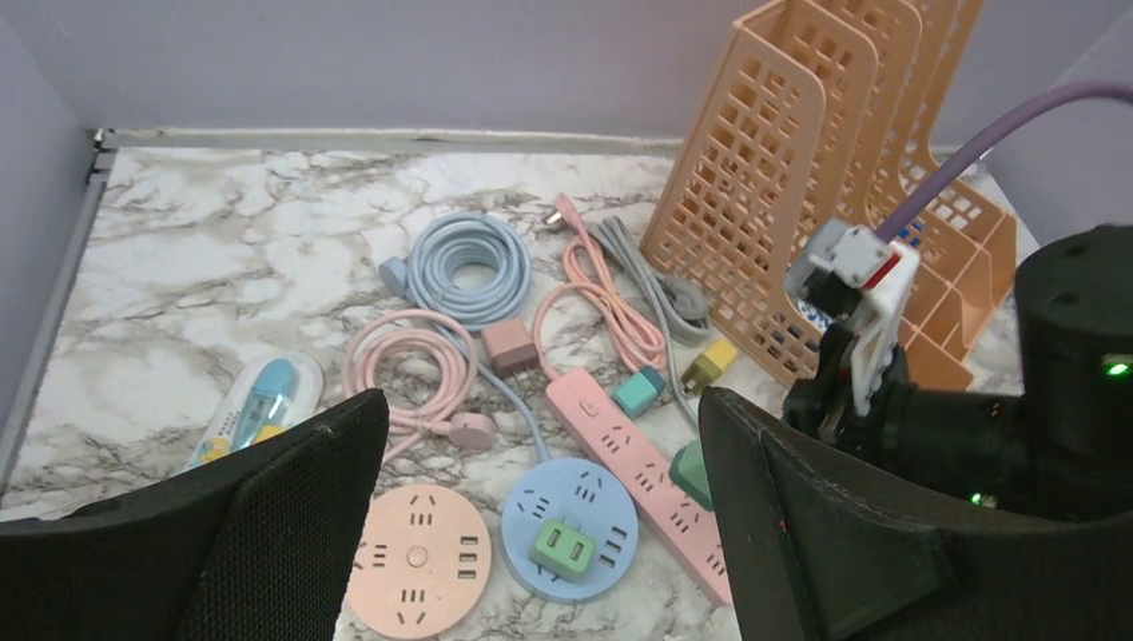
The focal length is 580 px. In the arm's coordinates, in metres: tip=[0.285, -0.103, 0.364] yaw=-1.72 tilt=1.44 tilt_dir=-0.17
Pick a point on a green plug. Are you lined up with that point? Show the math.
Green plug: pixel (560, 553)
Going straight down, the gripper lands at: (484, 593)
Error right in the image ≈ 0.048 m
Error up in the image ≈ 0.017 m
Image right, in the arm's axes = (cos(yaw), sin(yaw)) = (cos(-1.72), sin(-1.72)) = (-0.149, -0.989)
Image up, in the arm's axes = (-sin(yaw), cos(yaw)) = (0.989, -0.149)
Move = error right × image right + error up × image up = 0.048 × (-0.149, -0.989) + 0.017 × (0.989, -0.149) = (0.010, -0.050) m
New position = tip + move = (0.285, -0.103) + (0.010, -0.050) = (0.295, -0.153) m
Length of the move = √(0.010² + (-0.050)²) = 0.051 m
Lined up (within 0.02 m)? 0.051 ≥ 0.02, so no
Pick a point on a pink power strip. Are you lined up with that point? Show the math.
Pink power strip: pixel (603, 430)
Going straight down, the gripper lands at: (484, 593)
Error right in the image ≈ 0.090 m
Error up in the image ≈ 0.127 m
Image right, in the arm's axes = (cos(yaw), sin(yaw)) = (cos(-1.72), sin(-1.72)) = (-0.149, -0.989)
Image up, in the arm's axes = (-sin(yaw), cos(yaw)) = (0.989, -0.149)
Move = error right × image right + error up × image up = 0.090 × (-0.149, -0.989) + 0.127 × (0.989, -0.149) = (0.112, -0.108) m
New position = tip + move = (0.285, -0.103) + (0.112, -0.108) = (0.397, -0.211) m
Length of the move = √(0.112² + (-0.108)²) = 0.156 m
Lined up (within 0.02 m)? 0.156 ≥ 0.02, so no
